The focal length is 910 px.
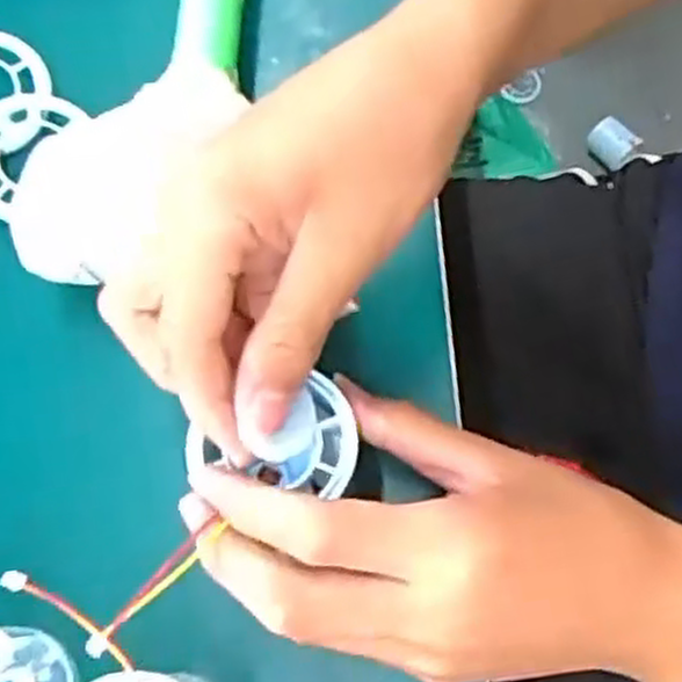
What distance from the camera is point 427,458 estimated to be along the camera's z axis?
0.310 metres

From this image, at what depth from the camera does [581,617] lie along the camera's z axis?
11.34 inches

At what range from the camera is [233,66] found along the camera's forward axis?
0.378m

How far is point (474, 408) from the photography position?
24.31 inches

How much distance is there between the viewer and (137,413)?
36.7cm

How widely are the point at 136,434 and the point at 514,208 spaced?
0.338m

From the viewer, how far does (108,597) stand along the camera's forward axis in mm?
350

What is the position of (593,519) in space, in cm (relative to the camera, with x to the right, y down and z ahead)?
(8.2, 5.7, 29.5)

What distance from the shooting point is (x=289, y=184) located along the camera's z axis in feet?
0.844

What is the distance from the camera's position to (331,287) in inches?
10.64

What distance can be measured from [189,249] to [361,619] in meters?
0.120

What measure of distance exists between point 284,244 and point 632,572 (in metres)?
0.151

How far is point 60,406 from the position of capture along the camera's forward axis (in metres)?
0.367

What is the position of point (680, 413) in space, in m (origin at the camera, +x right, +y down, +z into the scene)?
(0.186, 0.039, 0.491)

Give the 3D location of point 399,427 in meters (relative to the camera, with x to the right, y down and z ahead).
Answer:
(0.021, 0.029, 0.315)
